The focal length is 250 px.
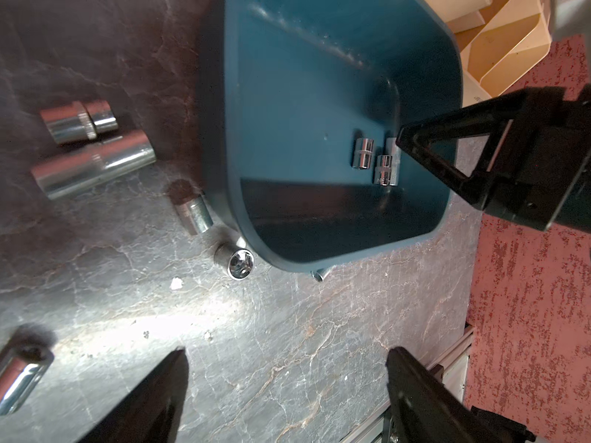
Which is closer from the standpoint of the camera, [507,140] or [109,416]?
[109,416]

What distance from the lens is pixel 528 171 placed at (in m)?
0.132

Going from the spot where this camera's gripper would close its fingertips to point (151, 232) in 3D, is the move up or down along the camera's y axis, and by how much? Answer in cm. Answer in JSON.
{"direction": "up", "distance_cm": 4.4}

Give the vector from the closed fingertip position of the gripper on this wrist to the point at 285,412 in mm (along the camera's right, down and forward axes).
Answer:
(-7, 118, 139)

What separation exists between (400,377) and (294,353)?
6.52 inches

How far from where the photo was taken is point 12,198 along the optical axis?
0.104 metres

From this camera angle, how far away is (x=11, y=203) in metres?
0.104

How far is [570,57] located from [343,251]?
2.342 feet

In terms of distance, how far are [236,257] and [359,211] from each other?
0.499 ft

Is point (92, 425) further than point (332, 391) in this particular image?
No

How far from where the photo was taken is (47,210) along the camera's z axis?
0.111 m

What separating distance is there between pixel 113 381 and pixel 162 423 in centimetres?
8.7

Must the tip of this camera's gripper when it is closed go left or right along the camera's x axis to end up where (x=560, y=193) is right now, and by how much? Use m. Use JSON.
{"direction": "right", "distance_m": 0.131}

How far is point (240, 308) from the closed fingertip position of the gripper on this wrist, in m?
0.101

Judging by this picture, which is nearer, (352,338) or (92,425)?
(92,425)

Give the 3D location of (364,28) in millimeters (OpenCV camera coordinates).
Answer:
(54, -142, 197)

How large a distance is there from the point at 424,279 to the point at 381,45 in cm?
32.9

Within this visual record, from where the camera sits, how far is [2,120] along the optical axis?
0.099 meters

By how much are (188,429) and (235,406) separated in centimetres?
3.6

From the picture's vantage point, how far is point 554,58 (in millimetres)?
533

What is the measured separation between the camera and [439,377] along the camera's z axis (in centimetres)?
48.7

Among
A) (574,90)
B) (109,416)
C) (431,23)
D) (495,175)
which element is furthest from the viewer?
(574,90)

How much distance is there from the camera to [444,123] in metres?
0.182

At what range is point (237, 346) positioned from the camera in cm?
19.0

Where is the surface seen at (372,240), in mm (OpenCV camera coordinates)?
(57, 13, 188)

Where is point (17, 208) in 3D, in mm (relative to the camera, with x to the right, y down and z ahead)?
(-123, -5, 105)

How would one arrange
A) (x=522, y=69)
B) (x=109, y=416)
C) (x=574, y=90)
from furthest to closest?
(x=574, y=90)
(x=522, y=69)
(x=109, y=416)
